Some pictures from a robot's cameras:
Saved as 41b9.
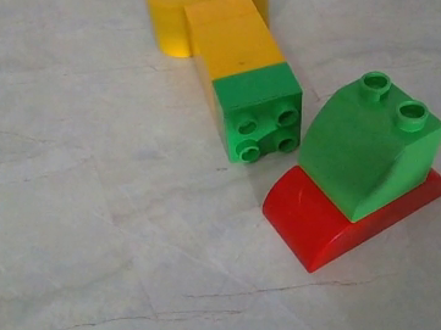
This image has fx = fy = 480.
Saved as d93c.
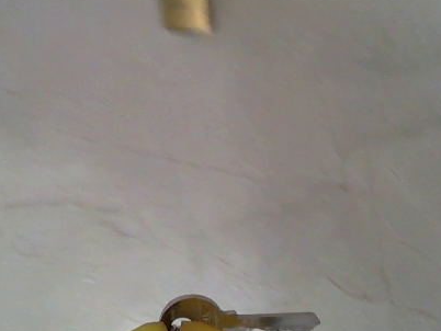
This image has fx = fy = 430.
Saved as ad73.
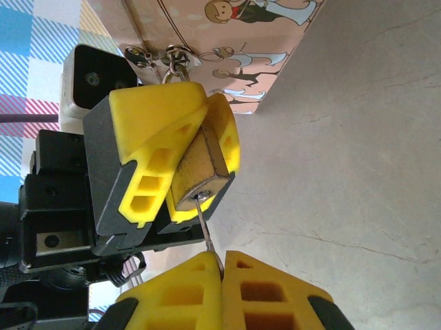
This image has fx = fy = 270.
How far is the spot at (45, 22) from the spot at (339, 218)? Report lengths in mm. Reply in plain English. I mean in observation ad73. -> About 705 millimetres.
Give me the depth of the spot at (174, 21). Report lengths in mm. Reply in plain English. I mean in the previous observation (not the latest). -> 249 millimetres.
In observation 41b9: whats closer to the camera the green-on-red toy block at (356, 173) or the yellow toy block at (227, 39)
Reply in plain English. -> That would be the green-on-red toy block.
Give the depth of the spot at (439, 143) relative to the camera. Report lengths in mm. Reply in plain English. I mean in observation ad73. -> I'd estimate 122 millimetres.
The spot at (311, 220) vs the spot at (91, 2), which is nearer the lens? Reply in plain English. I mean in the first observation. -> The spot at (311, 220) is nearer the lens.
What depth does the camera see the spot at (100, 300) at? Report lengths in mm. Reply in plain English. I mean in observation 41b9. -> Approximately 172 millimetres.
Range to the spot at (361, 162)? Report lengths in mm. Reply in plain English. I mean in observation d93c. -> Roughly 220 millimetres from the viewpoint.
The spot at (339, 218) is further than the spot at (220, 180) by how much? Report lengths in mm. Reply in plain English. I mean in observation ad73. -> 64 millimetres more distance.
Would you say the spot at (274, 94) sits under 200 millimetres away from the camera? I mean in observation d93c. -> No.
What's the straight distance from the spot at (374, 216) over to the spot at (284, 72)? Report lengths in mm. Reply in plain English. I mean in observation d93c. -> It's about 88 millimetres.
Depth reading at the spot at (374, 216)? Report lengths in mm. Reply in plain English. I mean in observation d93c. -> Looks like 215 millimetres.
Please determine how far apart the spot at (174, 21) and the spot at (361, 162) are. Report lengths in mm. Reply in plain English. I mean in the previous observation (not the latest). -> I'd say 128 millimetres.
